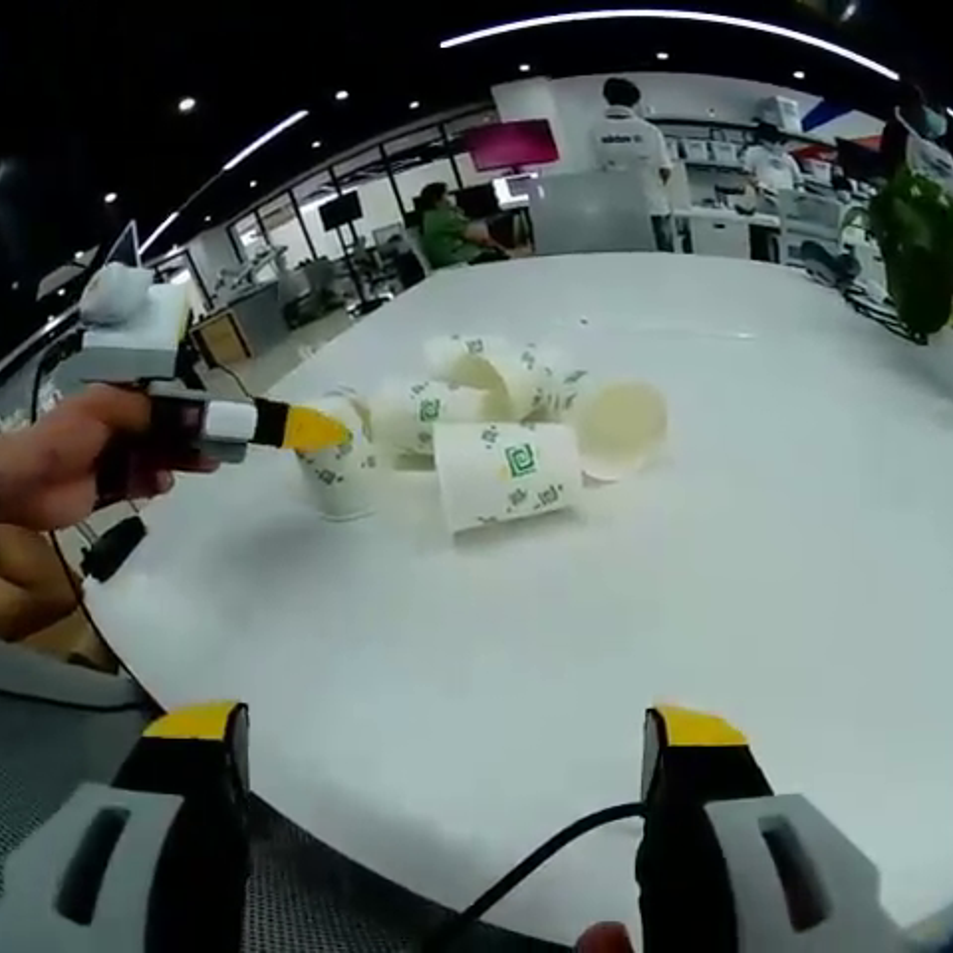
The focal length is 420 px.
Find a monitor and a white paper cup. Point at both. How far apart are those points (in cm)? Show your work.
Monitor: pixel (487, 149), depth: about 194.6 cm
White paper cup: pixel (505, 471), depth: about 23.3 cm
Gap in the image plane: about 229.1 cm
Depth gap = 194.6 - 23.3 = 171.3 cm
Total distance = sqrt(gap in the image plane^2 + depth gap^2) = sqrt(229.1^2 + 171.3^2) = 286.1 cm
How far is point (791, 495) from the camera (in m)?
0.21
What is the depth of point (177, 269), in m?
4.33
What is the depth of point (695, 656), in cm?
16.9
